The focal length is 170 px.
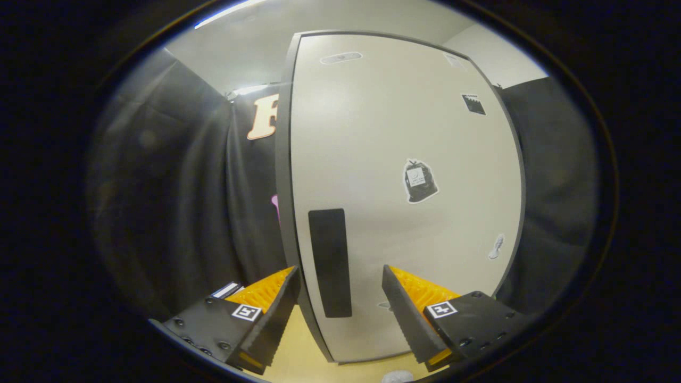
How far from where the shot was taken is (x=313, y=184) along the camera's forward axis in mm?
152

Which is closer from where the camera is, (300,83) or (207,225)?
(300,83)

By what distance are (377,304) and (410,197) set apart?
0.145 meters

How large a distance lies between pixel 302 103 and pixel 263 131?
733mm

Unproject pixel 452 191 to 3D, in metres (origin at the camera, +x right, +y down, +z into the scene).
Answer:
(0.114, -0.009, 0.161)

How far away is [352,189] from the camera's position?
155mm

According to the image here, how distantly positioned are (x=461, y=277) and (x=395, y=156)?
0.198 m

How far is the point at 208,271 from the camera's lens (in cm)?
47.5

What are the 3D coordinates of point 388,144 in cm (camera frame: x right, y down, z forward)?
(4.0, -5.9, 15.5)

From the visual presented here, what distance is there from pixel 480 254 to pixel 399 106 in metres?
0.233

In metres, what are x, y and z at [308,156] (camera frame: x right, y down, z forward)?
(-0.034, -0.043, 0.150)

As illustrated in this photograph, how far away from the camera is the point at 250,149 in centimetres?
72.4

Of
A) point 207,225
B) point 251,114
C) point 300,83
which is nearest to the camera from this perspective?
point 300,83

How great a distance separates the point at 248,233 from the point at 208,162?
16.32 inches

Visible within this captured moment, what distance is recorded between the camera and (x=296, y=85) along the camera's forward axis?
144 mm

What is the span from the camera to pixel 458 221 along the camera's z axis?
16.4 centimetres

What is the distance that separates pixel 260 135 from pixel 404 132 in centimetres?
79.1

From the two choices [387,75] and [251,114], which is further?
[251,114]

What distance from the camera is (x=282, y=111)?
0.145 metres

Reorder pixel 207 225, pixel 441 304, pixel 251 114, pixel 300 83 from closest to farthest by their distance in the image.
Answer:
1. pixel 441 304
2. pixel 300 83
3. pixel 207 225
4. pixel 251 114

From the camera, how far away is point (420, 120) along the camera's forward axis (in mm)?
155

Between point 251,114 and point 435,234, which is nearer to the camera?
point 435,234

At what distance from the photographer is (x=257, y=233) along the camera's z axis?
2.282 ft
